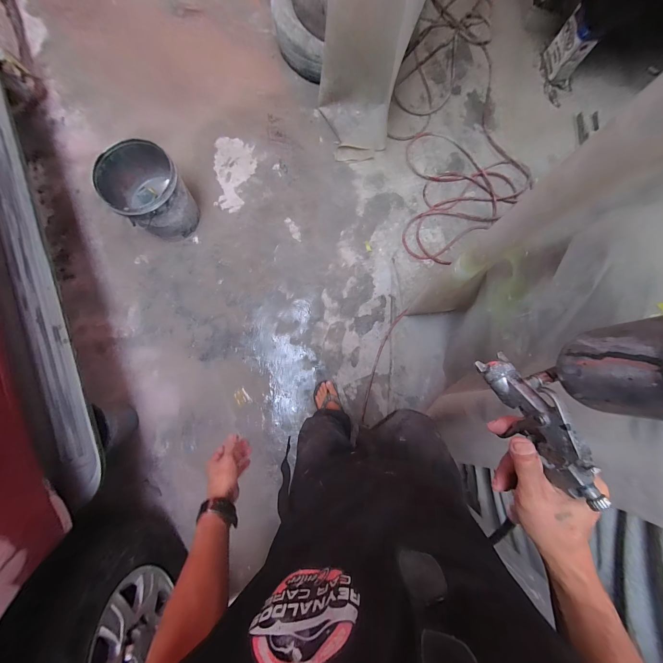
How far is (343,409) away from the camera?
1316 millimetres

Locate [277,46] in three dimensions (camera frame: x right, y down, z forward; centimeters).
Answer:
(-26.5, -141.0, 142.1)

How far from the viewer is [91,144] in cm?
137.0

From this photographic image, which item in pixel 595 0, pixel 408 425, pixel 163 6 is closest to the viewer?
pixel 408 425

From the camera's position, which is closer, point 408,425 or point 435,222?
point 408,425

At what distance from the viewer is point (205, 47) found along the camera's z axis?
1.413 m

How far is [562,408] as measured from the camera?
0.241 m

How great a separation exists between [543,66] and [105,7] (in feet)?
6.972

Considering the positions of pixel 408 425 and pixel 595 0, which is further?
pixel 595 0

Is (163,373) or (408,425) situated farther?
(163,373)

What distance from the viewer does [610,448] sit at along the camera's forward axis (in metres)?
0.538

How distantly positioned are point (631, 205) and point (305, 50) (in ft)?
4.768

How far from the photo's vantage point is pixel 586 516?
259mm

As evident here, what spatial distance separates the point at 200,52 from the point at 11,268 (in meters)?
1.304

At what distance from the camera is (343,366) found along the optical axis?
134.3cm

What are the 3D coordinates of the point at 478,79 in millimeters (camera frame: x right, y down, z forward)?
(740, -1267, 1444)

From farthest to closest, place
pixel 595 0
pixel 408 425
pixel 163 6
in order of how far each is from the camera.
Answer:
pixel 163 6
pixel 595 0
pixel 408 425

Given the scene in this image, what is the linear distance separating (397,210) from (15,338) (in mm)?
1561

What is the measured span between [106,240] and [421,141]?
1.598 m

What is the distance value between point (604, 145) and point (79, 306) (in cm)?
186.8

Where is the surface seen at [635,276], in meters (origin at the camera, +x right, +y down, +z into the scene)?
(0.529, -0.097, 0.501)

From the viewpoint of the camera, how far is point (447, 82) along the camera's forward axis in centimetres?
141.7

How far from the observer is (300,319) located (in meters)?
1.362
